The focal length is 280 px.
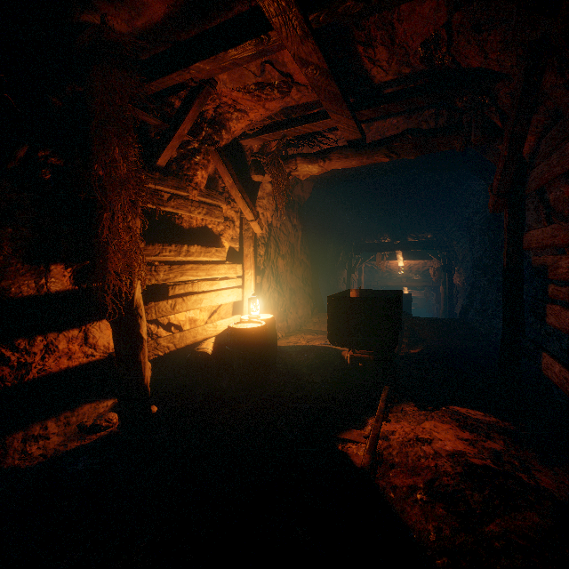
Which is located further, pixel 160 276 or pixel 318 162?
pixel 318 162

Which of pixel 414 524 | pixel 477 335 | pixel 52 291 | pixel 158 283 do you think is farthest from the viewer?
pixel 477 335

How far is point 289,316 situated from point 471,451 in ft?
19.8

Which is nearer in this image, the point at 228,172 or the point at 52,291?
the point at 52,291

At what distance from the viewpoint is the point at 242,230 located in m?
5.86

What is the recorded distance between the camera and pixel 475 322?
279 inches

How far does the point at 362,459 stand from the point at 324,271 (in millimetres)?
9472

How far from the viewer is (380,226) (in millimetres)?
12719

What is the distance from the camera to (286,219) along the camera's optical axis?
811 cm

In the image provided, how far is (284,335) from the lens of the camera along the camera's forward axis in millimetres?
7969

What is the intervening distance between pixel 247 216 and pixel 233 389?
10.0 ft

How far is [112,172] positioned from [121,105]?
86 cm

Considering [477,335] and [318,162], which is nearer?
[318,162]

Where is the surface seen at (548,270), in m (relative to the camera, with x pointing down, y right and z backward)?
(-0.14, 2.75, -2.96)

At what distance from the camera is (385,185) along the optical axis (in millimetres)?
9625

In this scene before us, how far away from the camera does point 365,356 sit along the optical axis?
439 centimetres

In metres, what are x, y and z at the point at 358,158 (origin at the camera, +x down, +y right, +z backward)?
(-2.06, 1.22, -4.66)

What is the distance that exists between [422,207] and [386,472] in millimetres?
10226

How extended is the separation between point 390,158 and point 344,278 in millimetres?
9056

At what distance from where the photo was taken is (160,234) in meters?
4.27

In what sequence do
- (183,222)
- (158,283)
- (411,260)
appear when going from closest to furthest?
(158,283) → (183,222) → (411,260)

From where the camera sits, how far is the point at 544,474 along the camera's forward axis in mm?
2598

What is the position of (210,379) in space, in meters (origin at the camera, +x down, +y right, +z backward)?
(1.51, -1.18, -4.53)
